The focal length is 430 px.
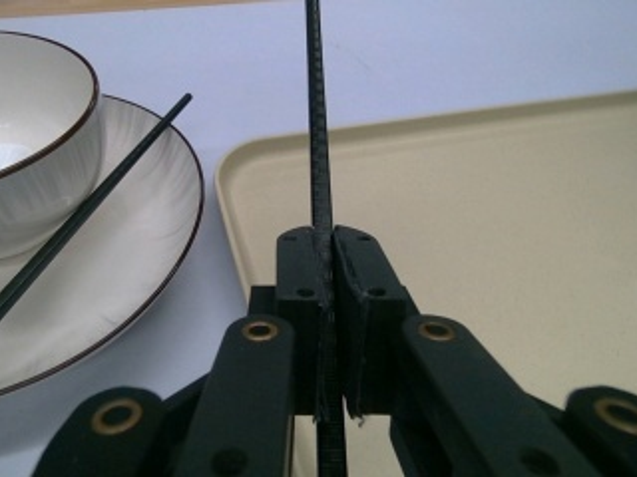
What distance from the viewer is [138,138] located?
0.22 m

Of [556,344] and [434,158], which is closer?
[556,344]

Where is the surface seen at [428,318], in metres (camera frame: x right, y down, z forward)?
(0.019, 0.014, 0.075)

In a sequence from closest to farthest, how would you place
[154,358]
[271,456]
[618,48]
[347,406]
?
[271,456], [347,406], [154,358], [618,48]

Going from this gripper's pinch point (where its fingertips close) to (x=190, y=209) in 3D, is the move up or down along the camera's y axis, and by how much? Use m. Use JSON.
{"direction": "up", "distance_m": 0.020}

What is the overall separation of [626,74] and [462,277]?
295 mm

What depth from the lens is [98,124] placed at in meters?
0.17

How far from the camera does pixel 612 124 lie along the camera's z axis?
0.32 meters

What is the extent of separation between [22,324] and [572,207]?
0.29 meters

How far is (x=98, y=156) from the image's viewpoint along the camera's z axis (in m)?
0.17

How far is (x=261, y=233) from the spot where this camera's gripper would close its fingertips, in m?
0.11

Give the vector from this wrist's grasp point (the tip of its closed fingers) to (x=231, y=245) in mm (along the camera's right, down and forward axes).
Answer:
(-39, -3, 82)

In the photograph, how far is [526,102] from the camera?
12.13 inches

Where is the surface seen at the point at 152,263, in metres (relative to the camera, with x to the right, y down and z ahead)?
(-0.075, 0.011, 0.187)

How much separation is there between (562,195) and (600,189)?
0.089ft

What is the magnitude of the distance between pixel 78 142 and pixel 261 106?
0.521 feet

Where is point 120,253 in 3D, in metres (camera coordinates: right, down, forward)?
(-0.093, 0.007, 0.193)

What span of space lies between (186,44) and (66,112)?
17.7 cm

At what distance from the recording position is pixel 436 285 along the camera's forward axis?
21.1 cm

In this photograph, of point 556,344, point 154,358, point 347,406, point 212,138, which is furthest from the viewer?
point 212,138

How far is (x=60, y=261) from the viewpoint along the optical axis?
18.5 cm

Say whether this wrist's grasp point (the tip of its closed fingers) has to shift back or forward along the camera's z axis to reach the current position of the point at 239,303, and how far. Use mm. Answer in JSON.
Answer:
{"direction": "forward", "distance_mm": 79}

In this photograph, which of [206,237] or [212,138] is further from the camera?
[212,138]

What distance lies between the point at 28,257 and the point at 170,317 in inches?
2.77

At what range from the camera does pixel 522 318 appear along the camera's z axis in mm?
205

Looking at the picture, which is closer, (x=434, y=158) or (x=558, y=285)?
(x=558, y=285)

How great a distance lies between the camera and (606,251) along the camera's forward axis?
0.24m
